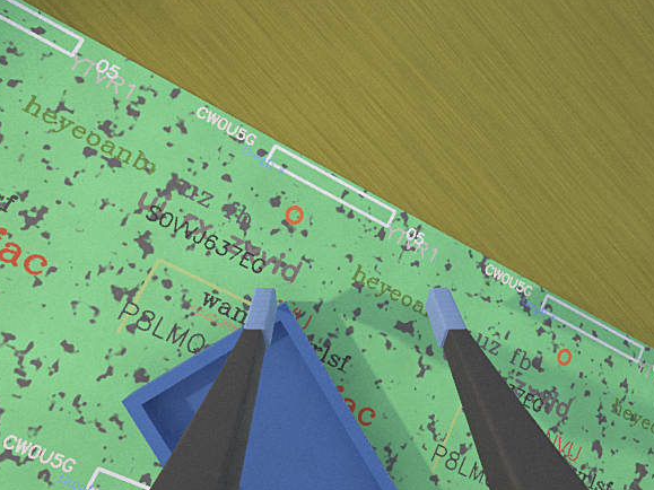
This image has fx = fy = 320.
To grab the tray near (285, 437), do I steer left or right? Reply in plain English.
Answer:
In the photo, the tray near (285, 437) is found to the left of the gripper.
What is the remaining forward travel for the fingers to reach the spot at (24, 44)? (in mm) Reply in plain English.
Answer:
Along where the gripper points, the separation between its tips and the spot at (24, 44) is 75 millimetres.
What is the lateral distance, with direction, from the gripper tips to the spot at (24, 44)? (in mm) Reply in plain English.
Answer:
With respect to the gripper tips, the lateral displacement of the spot at (24, 44) is 148 millimetres to the left.
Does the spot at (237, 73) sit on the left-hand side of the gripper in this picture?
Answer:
Yes
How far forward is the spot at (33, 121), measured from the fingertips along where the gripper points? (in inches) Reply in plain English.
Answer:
The approach-axis offset between the TCP and the spot at (33, 121) is 2.1 inches.
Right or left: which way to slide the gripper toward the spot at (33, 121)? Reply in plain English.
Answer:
To reach the spot at (33, 121), the hand has to go left.
